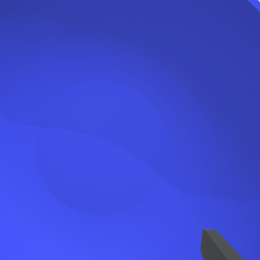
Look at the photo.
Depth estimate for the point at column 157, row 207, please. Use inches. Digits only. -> 9.0
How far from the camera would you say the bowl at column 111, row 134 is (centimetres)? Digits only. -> 22.6
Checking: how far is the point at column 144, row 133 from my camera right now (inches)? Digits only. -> 9.0
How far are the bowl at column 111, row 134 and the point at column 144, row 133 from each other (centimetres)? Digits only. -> 1.7
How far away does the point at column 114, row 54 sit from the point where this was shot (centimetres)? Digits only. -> 22.5
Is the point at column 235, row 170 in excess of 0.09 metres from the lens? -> Yes.
